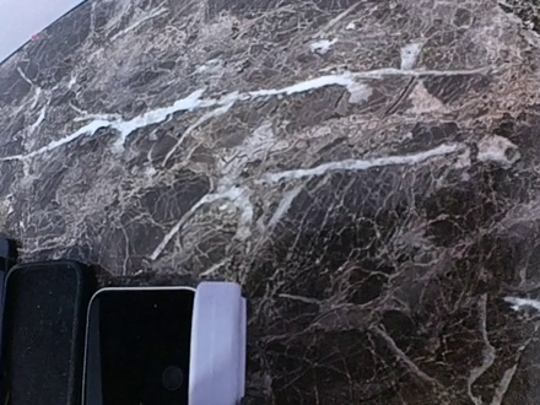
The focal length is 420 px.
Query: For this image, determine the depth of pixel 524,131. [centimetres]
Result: around 14.4 centimetres
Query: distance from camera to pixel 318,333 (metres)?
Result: around 0.155 metres
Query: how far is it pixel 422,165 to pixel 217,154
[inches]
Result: around 3.7 inches
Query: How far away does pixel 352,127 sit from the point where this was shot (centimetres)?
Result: around 17.4 centimetres
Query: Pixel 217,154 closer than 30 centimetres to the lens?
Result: yep
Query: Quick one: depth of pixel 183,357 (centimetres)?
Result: around 16.7 centimetres
